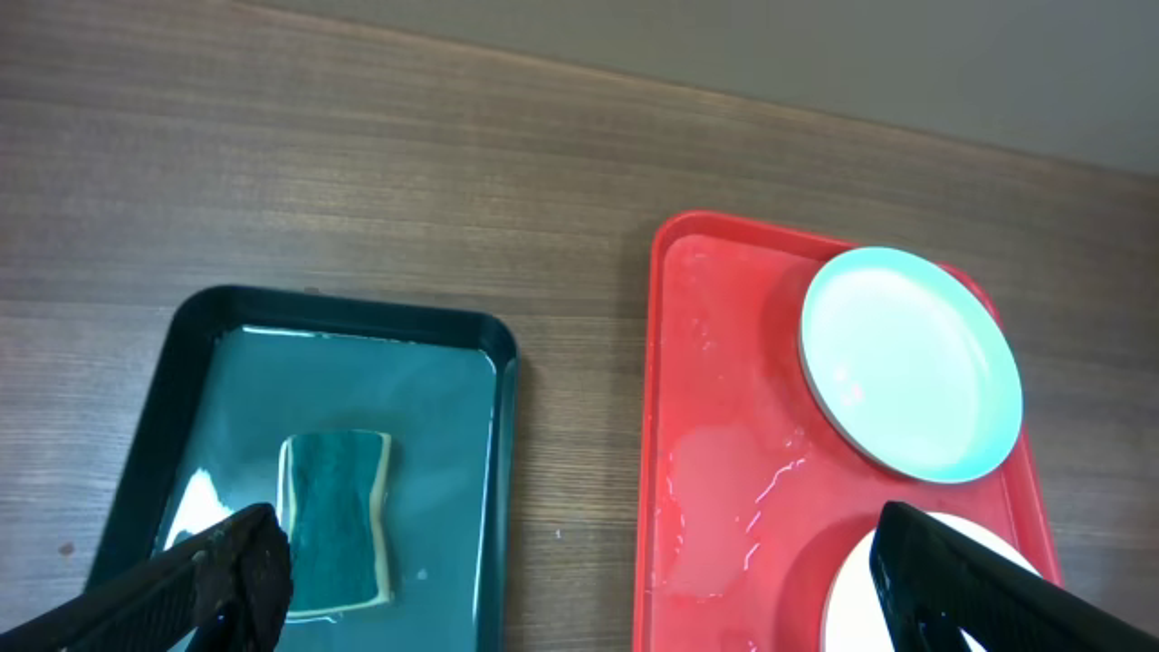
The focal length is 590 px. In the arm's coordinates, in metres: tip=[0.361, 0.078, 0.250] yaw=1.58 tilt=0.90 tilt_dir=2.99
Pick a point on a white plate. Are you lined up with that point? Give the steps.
White plate: pixel (911, 372)
Spot straight below the gripper: (484, 577)
Gap right in the image ≈ 0.312 m
Gap up in the image ≈ 0.149 m
Image right, in the arm's axes = (cos(yaw), sin(yaw)) = (cos(1.58), sin(1.58)) = (-0.009, 1.000)
Image up, in the arm's axes = (-sin(yaw), cos(yaw)) = (-1.000, -0.009)
Move = gap right × image right + gap up × image up = 0.312 × (-0.009, 1.000) + 0.149 × (-1.000, -0.009) = (-0.152, 0.311) m
Goal = tip + move = (0.361, 0.078) + (-0.152, 0.311) = (0.209, 0.389) m
Distance to move = √((-0.152)² + 0.311²) = 0.346 m
Lined up (within 0.02 m)? 0.346 ≥ 0.02, so no
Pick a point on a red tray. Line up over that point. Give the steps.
Red tray: pixel (763, 491)
Spot straight below the gripper: (484, 577)
Gap right in the image ≈ 0.177 m
Gap up in the image ≈ 0.055 m
Image right, in the arm's axes = (cos(yaw), sin(yaw)) = (cos(1.58), sin(1.58)) = (-0.009, 1.000)
Image up, in the arm's axes = (-sin(yaw), cos(yaw)) = (-1.000, -0.009)
Move = gap right × image right + gap up × image up = 0.177 × (-0.009, 1.000) + 0.055 × (-1.000, -0.009) = (-0.057, 0.177) m
Goal = tip + move = (0.361, 0.078) + (-0.057, 0.177) = (0.304, 0.255) m
Distance to move = √((-0.057)² + 0.177²) = 0.186 m
Lined up already (within 0.02 m)? 0.186 ≥ 0.02, so no
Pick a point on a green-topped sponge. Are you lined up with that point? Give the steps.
Green-topped sponge: pixel (332, 462)
Spot straight below the gripper: (484, 577)
Gap right in the image ≈ -0.086 m
Gap up in the image ≈ 0.054 m
Image right, in the arm's axes = (cos(yaw), sin(yaw)) = (cos(1.58), sin(1.58)) = (-0.009, 1.000)
Image up, in the arm's axes = (-sin(yaw), cos(yaw)) = (-1.000, -0.009)
Move = gap right × image right + gap up × image up = -0.086 × (-0.009, 1.000) + 0.054 × (-1.000, -0.009) = (-0.053, -0.086) m
Goal = tip + move = (0.361, 0.078) + (-0.053, -0.086) = (0.308, -0.008) m
Distance to move = √((-0.053)² + (-0.086)²) = 0.101 m
Lined up (within 0.02 m)? 0.101 ≥ 0.02, so no
